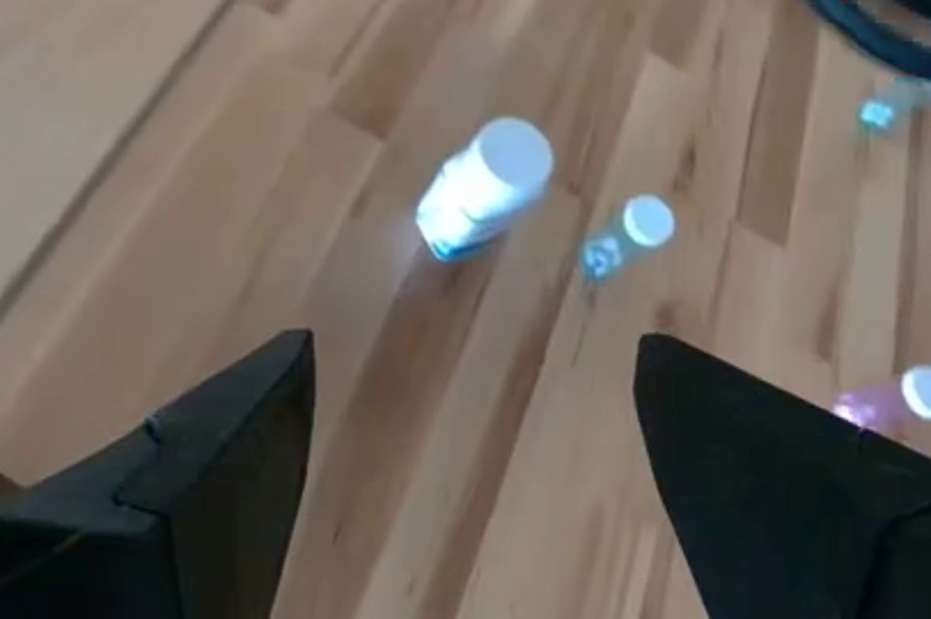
Input: Calling sorted(objects, key=lambda o: o.y) on pixel coordinates with y pointing down, which is first, the pink bottle at (883,406) or the white bottle at (491,179)?
Output: the white bottle
Input: If this photo were rotated 180 degrees, which side of the round white cap at (925,381) would the white bottle at (491,179) be on: left or right?
Output: right
Input: To carry something from the round white cap at (925,381) over to the white bottle at (491,179), which direction in the camera image does the arm travel, right or left?
Output: left
Input: From the camera's view, which side of the gripper, left or right, is the same side the pink bottle at (883,406) is on?
Output: right
Input: From the camera's view, to sweep the pink bottle at (883,406) away from the gripper, do you sweep to the right?
Output: yes
